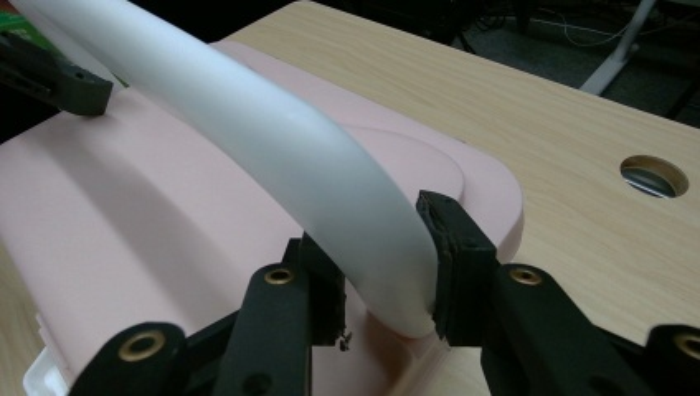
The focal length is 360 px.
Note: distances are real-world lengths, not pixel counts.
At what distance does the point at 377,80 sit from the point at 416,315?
39.1cm

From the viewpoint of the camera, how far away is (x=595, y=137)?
0.34m

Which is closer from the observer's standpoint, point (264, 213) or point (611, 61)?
point (264, 213)

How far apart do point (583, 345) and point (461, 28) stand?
186.8 cm

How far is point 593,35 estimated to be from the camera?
1563 millimetres

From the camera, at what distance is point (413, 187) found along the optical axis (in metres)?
0.17

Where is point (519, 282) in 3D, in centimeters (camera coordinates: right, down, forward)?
(3.3, 1.7, 6.9)

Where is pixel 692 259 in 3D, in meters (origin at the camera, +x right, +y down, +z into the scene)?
(0.250, 0.046, 0.260)

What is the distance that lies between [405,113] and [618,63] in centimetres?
144.4

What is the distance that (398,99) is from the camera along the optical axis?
40.6cm

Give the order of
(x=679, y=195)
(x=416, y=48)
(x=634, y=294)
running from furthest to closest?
(x=416, y=48) → (x=679, y=195) → (x=634, y=294)

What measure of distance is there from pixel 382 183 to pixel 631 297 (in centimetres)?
27.2

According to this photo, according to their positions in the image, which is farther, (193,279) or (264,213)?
(264,213)

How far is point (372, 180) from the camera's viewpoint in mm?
65

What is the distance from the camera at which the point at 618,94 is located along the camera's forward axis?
51.66 inches

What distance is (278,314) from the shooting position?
0.06 meters

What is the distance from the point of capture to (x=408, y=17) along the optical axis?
64.27 inches

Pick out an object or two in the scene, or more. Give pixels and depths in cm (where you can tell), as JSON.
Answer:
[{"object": "pink lid", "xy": [124, 223]}, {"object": "handle", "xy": [248, 124], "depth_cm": 6.4}]
